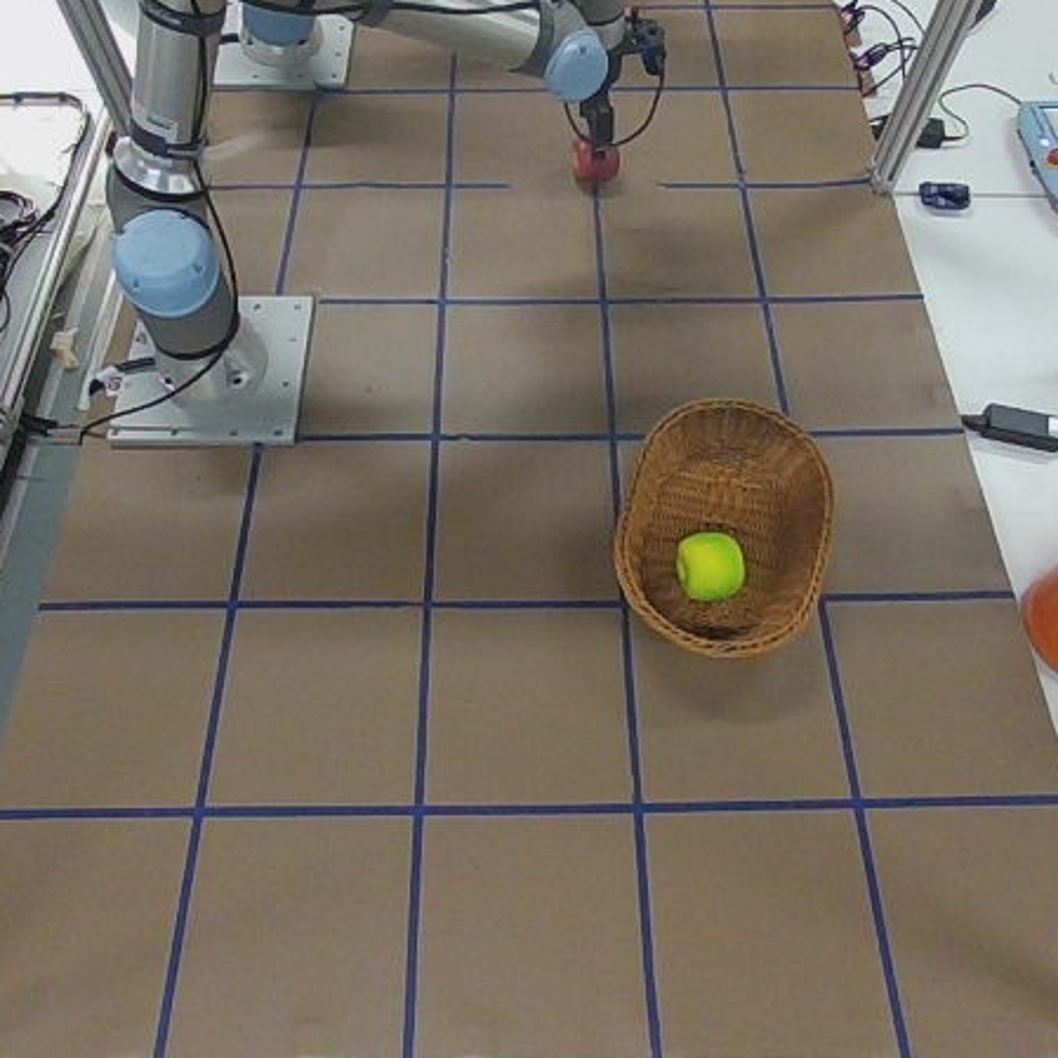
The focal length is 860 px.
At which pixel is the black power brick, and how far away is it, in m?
(1009, 425), 1.255 m
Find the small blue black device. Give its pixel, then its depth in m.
(931, 194), 1.494 m
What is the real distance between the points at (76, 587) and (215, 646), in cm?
20.1
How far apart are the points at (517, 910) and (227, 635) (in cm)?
46.1
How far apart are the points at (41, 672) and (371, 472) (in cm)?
45.8
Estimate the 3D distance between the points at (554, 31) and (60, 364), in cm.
178.3
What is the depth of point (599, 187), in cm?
141.2
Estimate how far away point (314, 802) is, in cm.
95.2
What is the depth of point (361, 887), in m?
0.91
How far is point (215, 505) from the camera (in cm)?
113.3
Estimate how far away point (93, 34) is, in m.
1.17
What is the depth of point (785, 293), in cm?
130.3
